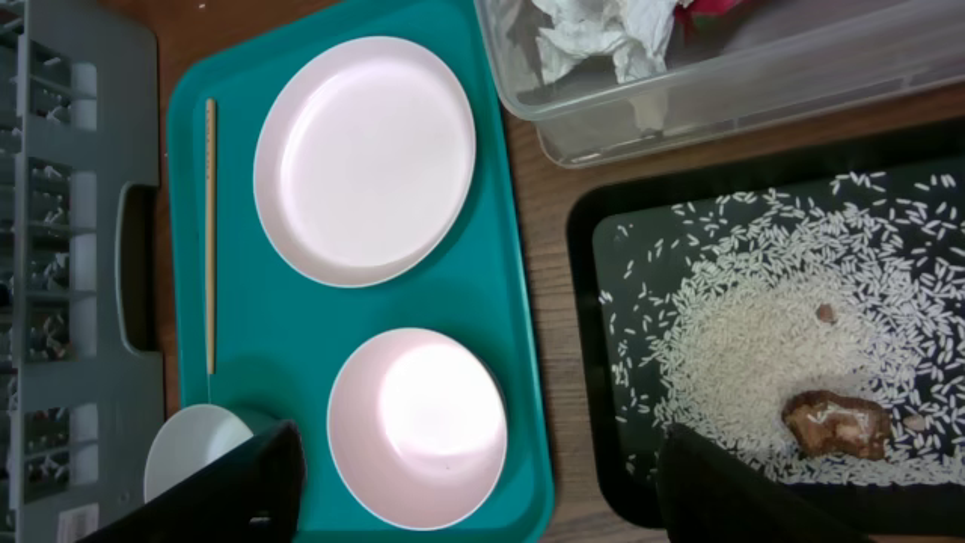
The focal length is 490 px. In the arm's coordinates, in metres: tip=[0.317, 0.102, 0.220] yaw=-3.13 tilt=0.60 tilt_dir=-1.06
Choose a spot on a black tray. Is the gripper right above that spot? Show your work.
Black tray: at (896, 510)
Going straight down, the gripper lands at: (591, 355)
Offset right in the image ≈ 0.153 m
Offset up in the image ≈ -0.075 m
Image right, in the arm's axes = (cos(yaw), sin(yaw)) = (cos(-3.13), sin(-3.13)) = (-1.000, -0.012)
Image up, in the arm's axes = (-sin(yaw), cos(yaw)) = (0.012, -1.000)
Move = offset right × image right + offset up × image up = 0.153 × (-1.000, -0.012) + (-0.075) × (0.012, -1.000) = (-0.154, 0.073) m
Target = tip + move = (0.317, 0.102) + (-0.154, 0.073) = (0.163, 0.175) m
Length of the move = √((-0.154)² + 0.073²) = 0.170 m
Lined up (within 0.02 m)? 0.170 ≥ 0.02, so no
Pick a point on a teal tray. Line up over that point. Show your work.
Teal tray: at (296, 323)
Going straight down, the gripper lands at: (591, 355)
Offset right in the image ≈ -0.229 m
Offset up in the image ≈ 0.018 m
Image right, in the arm's axes = (cos(yaw), sin(yaw)) = (cos(-3.13), sin(-3.13)) = (-1.000, -0.012)
Image up, in the arm's axes = (-sin(yaw), cos(yaw)) = (0.012, -1.000)
Move = offset right × image right + offset up × image up = -0.229 × (-1.000, -0.012) + 0.018 × (0.012, -1.000) = (0.229, -0.015) m
Target = tip + move = (0.317, 0.102) + (0.229, -0.015) = (0.546, 0.087) m
Length of the move = √(0.229² + (-0.015)²) = 0.229 m
Lined up to begin with (within 0.02 m)? 0.229 ≥ 0.02, so no
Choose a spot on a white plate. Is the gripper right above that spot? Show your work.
White plate: at (367, 141)
Going straight down, the gripper lands at: (591, 355)
Offset right in the image ≈ -0.164 m
Offset up in the image ≈ 0.156 m
Image right, in the arm's axes = (cos(yaw), sin(yaw)) = (cos(-3.13), sin(-3.13)) = (-1.000, -0.012)
Image up, in the arm's axes = (-sin(yaw), cos(yaw)) = (0.012, -1.000)
Move = offset right × image right + offset up × image up = -0.164 × (-1.000, -0.012) + 0.156 × (0.012, -1.000) = (0.166, -0.154) m
Target = tip + move = (0.317, 0.102) + (0.166, -0.154) = (0.483, -0.052) m
Length of the move = √(0.166² + (-0.154)²) = 0.226 m
Lined up (within 0.02 m)? 0.226 ≥ 0.02, so no
